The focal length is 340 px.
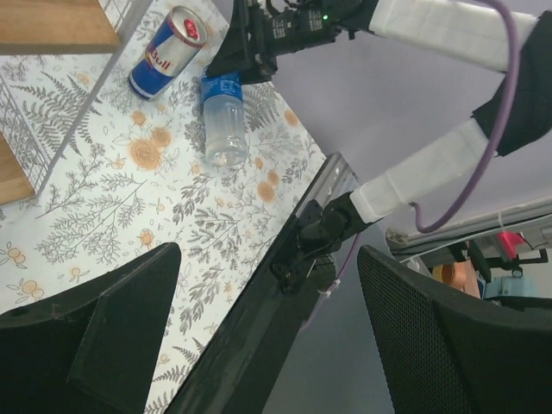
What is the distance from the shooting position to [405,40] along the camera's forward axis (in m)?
0.420

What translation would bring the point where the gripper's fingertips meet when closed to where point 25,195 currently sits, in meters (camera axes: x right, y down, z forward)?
(-0.246, -0.033, 0.190)

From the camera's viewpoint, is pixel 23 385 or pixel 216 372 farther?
pixel 216 372

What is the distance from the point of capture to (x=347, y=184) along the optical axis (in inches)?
31.68

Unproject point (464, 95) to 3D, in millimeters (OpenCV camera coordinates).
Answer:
(365, -215, 626)

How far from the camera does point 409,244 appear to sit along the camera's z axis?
0.827m

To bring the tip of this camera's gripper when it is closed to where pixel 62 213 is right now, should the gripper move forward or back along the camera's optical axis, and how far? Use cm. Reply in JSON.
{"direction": "forward", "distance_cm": 21.9}

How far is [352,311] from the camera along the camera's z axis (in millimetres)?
663

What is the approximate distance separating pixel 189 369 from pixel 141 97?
37.5 cm

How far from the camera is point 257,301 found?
0.512m

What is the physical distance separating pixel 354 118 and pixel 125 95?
0.481 m

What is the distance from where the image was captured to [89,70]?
44.4cm

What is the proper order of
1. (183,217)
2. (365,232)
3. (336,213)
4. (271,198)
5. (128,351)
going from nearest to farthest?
(128,351), (183,217), (336,213), (271,198), (365,232)

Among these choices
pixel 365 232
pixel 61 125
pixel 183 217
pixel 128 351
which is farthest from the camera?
pixel 365 232

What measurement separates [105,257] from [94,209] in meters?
0.059

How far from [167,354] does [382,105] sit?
0.610 m

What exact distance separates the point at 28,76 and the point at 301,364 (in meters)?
0.538

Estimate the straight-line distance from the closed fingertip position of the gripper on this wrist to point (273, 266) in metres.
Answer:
0.409

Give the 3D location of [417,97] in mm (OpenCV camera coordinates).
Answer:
(293, -223, 663)

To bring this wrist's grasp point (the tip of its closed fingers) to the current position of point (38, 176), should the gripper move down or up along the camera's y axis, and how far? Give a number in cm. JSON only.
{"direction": "up", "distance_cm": 5.5}

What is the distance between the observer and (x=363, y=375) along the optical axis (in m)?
0.624

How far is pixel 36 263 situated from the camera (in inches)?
13.31

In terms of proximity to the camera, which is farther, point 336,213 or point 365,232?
point 365,232

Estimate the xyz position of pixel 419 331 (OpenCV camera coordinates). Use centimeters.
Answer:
(3.8, 3.1, 8.6)

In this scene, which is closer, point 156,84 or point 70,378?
point 70,378

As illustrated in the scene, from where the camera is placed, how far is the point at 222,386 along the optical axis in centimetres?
42.9

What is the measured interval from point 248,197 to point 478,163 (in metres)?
0.333
